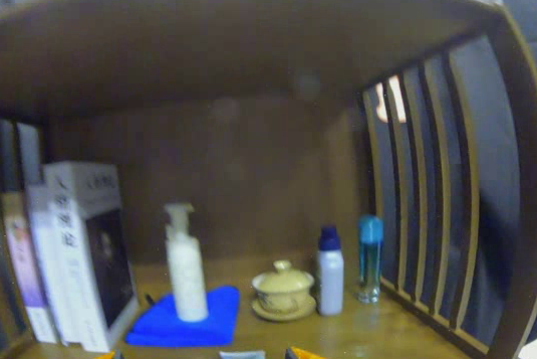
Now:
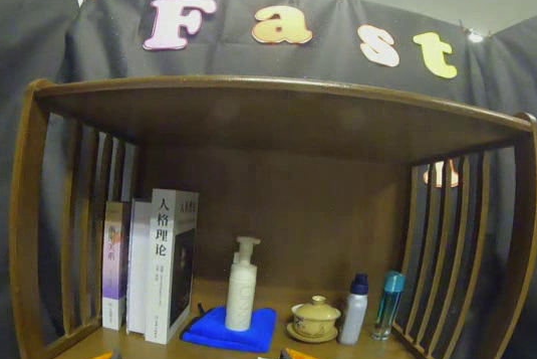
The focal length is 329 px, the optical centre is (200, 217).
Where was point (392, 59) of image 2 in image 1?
hidden
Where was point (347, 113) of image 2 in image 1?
[254, 12]
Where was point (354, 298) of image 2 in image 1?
[326, 257]
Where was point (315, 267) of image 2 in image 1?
[272, 228]
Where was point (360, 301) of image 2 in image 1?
[335, 259]
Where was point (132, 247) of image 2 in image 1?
[41, 243]
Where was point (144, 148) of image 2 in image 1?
[46, 127]
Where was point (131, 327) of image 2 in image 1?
[67, 337]
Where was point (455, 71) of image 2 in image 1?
hidden
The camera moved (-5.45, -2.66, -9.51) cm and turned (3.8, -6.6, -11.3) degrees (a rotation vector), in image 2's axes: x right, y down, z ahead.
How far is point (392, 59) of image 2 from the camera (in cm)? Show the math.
Same point in image 1: hidden, so can't triangulate
Depth by eye ~ 92.6 cm
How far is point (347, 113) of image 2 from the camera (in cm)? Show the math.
Same point in image 1: (254, 12)
Lens distortion: too large to triangulate
Depth by eye ~ 29.4 cm
